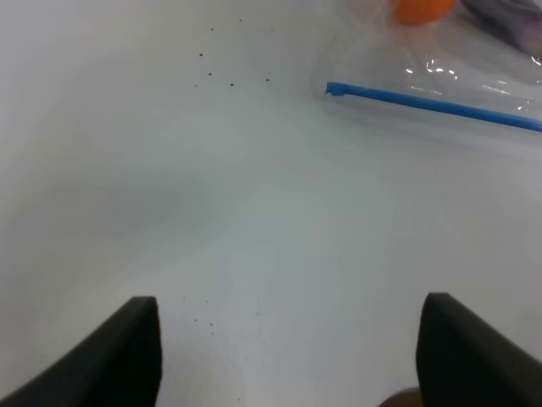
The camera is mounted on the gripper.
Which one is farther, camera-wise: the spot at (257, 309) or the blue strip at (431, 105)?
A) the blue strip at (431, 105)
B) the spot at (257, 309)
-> A
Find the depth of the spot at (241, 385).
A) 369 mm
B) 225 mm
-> A
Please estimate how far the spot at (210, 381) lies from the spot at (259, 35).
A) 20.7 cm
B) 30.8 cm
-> B
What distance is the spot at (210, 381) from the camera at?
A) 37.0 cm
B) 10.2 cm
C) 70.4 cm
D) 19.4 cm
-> A
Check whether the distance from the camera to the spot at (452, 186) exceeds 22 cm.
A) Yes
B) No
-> A
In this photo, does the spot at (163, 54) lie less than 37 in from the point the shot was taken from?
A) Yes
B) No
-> A
